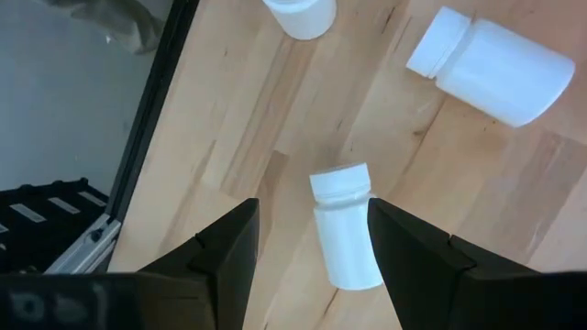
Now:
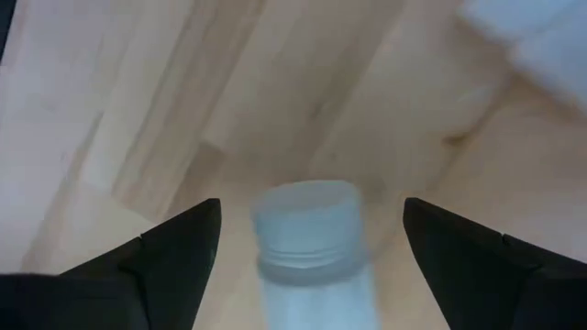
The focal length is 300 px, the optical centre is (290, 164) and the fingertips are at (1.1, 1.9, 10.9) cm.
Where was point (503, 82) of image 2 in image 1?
[438, 98]
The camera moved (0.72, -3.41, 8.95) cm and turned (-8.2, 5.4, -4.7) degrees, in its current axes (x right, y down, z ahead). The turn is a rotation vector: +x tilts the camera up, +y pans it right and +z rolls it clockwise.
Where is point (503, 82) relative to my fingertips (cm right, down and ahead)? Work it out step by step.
Match in image 1: (438, 98)
Lens distortion: small
Without the rotation = (438, 98) rotated by (8.2, -5.4, 4.7) degrees = (416, 67)
Shift in x = 416 − 503 = -87 px
Pixels from centre = 416 − 290 = 126 px
Depth = (focal length × move right − pixels from centre × move ahead) ÷ shift = (300 × 0.72 − 126 × 8.95) ÷ (-87) = (216 − 1127.7) ÷ (-87) = -911.7 ÷ (-87) = 10.5 cm
Right of the camera = (x − centre x) × depth ÷ focal length = (503 − 290) × 10.5 ÷ 300 = 7.5 cm
Down from the camera = (y − centre y) × depth ÷ focal length = (82 − 164) × 10.5 ÷ 300 = -2.9 cm
Offset = (right, down, depth) − fingertips = (7.5, -2.9, 10.5) − (1.1, 1.9, 10.9) = (6.4, -4.8, -0.4) cm
Between the fingers? no
